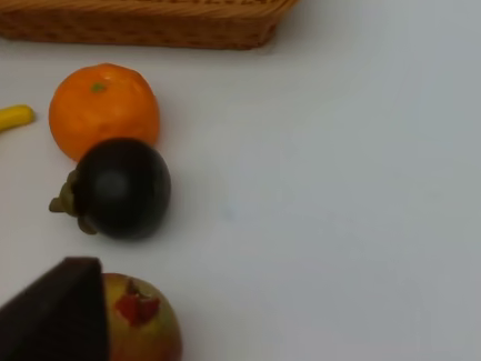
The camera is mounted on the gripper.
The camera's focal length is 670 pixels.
[request] fingertips to the light basket near (134, 30), forward component along the gripper's axis only? (in cm) Number only.
[reply] 41.4
[request] How much do the fingers need to go left or right to get in line with the light basket near (134, 30)? (in cm) Number only. Use signs: + is left.
[reply] +13.9
